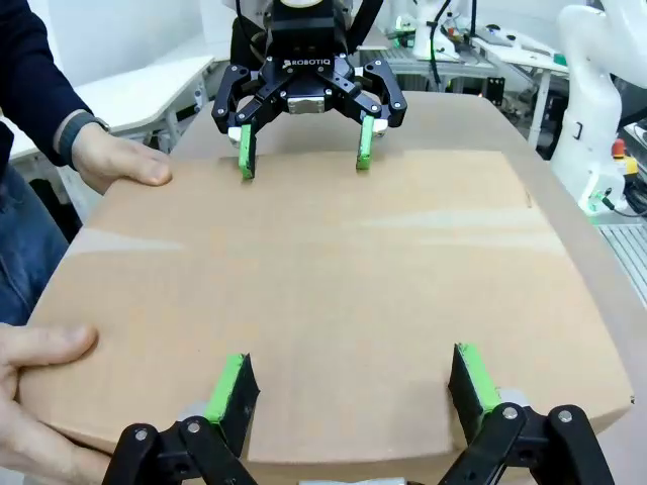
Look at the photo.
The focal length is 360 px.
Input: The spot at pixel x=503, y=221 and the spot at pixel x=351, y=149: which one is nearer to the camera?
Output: the spot at pixel x=503, y=221
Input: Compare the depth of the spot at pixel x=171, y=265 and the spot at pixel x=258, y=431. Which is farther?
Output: the spot at pixel x=171, y=265
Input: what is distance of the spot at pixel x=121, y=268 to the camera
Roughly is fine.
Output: around 8 inches
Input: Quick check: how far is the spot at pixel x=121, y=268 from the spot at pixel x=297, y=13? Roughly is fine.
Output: around 8 inches
